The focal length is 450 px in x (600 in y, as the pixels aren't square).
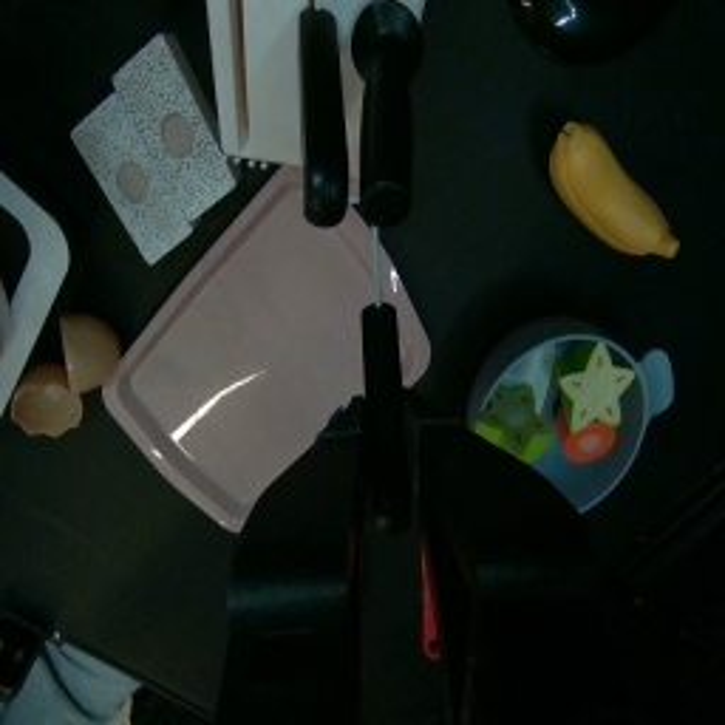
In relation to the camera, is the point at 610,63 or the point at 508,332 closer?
the point at 610,63

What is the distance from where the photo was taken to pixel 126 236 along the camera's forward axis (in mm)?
303

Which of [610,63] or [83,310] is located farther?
[83,310]

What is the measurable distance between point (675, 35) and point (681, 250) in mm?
109

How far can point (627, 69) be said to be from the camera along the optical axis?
0.900ft

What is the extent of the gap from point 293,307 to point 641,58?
0.837ft

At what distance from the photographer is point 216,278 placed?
31.5 cm

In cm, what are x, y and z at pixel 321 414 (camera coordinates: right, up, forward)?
(-3.5, -3.3, 36.0)

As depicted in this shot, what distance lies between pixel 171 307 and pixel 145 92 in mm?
106

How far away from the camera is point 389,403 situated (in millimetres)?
126

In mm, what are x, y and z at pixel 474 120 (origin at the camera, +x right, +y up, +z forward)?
(70, 115, 283)

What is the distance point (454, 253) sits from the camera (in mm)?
315

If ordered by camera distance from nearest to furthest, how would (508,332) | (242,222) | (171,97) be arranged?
(171,97)
(242,222)
(508,332)

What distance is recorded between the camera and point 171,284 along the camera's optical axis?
31.6 centimetres

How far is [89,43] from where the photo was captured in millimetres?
262

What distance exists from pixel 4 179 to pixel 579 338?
1.154ft

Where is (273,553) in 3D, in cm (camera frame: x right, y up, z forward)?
(-1.5, -2.4, 7.4)

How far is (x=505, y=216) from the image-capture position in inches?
12.03

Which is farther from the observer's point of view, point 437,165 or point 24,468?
point 24,468

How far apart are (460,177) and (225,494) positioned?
27.3cm

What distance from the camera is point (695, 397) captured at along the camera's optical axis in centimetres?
36.3

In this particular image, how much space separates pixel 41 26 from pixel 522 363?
1.117 feet

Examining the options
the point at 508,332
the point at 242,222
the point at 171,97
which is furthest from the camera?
the point at 508,332
